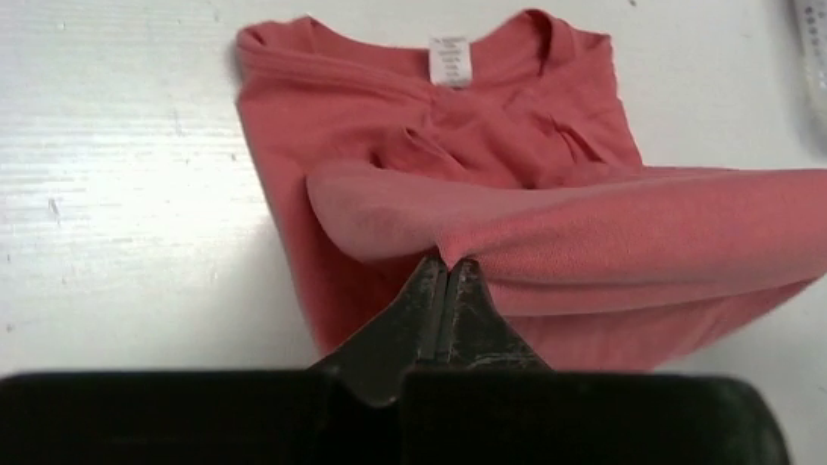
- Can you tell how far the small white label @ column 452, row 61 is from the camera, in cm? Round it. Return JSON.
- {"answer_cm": 37}
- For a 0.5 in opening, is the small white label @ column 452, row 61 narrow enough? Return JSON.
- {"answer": false}
